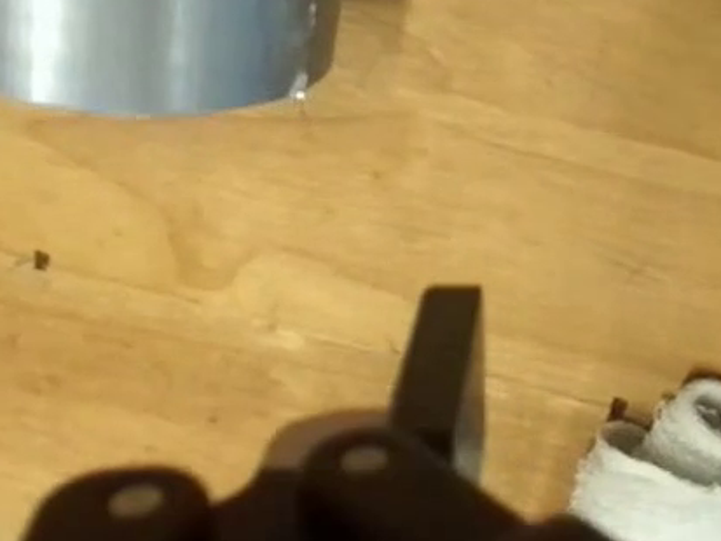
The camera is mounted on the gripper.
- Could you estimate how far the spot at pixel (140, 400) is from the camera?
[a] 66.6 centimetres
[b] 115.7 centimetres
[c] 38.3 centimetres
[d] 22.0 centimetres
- [c]
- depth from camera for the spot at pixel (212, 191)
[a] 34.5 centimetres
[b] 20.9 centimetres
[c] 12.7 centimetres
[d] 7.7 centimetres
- [a]
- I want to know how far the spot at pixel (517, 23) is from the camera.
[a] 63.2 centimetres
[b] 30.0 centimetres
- [b]
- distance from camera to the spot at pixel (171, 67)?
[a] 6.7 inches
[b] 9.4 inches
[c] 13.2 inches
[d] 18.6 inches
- [b]
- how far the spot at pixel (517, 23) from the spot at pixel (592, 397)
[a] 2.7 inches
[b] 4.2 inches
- [b]
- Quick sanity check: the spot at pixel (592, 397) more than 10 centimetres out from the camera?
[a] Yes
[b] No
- [a]
